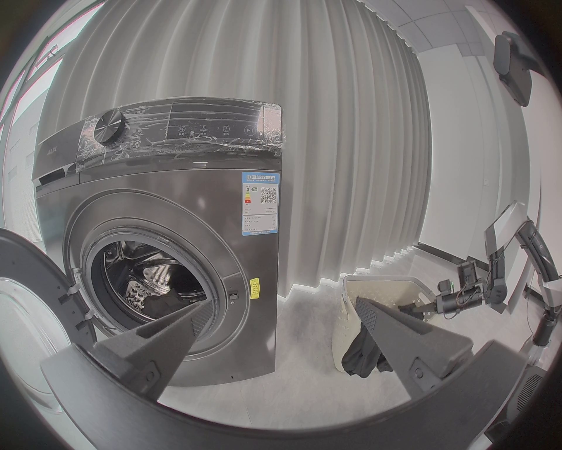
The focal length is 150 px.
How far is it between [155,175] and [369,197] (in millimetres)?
1141

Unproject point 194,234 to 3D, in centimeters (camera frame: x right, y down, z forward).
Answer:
(-14.9, 1.7, 24.0)

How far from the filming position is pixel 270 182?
0.847ft

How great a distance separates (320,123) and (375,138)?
0.45 m

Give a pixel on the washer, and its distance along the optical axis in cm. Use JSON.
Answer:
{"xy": [176, 192], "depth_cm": 20.8}

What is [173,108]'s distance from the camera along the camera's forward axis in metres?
0.17

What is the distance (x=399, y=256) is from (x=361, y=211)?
41.12 inches

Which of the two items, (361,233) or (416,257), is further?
(416,257)

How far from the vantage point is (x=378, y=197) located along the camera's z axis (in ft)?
3.43

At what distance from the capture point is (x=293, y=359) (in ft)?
1.72

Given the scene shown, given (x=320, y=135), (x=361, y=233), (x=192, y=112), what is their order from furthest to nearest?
(x=361, y=233)
(x=320, y=135)
(x=192, y=112)

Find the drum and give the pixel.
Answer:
(149,281)

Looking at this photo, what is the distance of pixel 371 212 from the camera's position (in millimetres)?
1083

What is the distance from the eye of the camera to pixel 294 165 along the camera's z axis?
69.0 centimetres

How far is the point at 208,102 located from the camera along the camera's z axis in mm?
187

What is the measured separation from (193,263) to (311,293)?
884 mm

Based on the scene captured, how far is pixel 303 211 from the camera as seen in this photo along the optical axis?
2.895 feet

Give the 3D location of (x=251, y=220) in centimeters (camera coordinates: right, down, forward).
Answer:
(-5.1, -0.7, 26.5)

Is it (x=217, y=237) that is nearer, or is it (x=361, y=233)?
(x=217, y=237)
